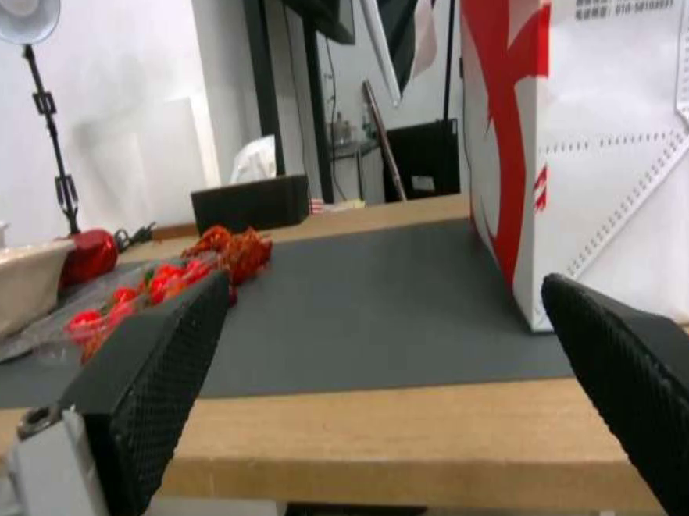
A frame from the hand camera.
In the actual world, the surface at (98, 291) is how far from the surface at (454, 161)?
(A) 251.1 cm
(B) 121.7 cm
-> (A) 251.1 cm
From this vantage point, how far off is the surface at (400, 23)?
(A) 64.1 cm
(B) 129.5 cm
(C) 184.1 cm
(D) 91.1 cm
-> (B) 129.5 cm
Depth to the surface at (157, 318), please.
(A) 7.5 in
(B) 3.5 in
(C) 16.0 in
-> (B) 3.5 in
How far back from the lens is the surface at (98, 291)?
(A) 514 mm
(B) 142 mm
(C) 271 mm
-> (A) 514 mm
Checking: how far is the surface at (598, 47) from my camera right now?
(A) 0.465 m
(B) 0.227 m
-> (B) 0.227 m
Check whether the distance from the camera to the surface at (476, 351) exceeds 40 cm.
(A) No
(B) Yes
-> (A) No
